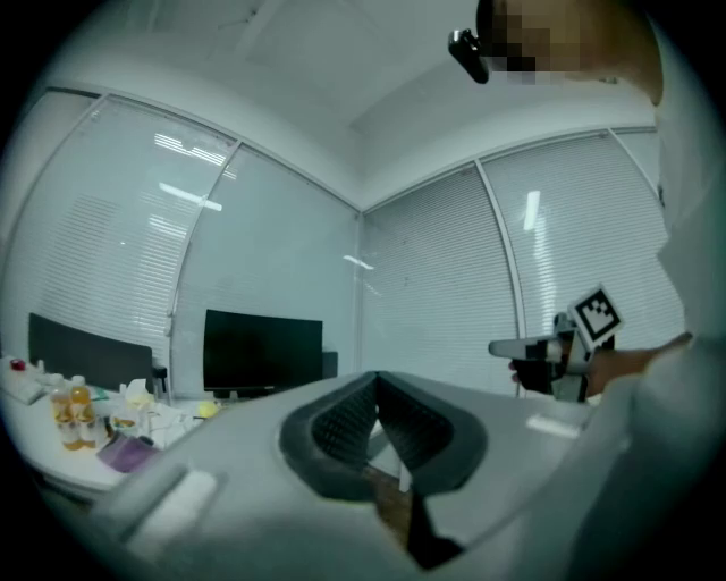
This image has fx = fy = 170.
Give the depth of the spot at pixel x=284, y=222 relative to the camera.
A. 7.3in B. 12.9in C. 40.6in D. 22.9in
C
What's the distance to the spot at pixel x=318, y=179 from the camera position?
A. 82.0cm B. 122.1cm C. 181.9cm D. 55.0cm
B
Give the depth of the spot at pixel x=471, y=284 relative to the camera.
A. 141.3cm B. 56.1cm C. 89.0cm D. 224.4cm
C
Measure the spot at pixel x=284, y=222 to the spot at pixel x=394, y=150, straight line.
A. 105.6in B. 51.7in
B
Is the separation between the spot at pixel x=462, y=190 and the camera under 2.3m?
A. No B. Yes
B
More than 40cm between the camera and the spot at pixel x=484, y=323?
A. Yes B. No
A
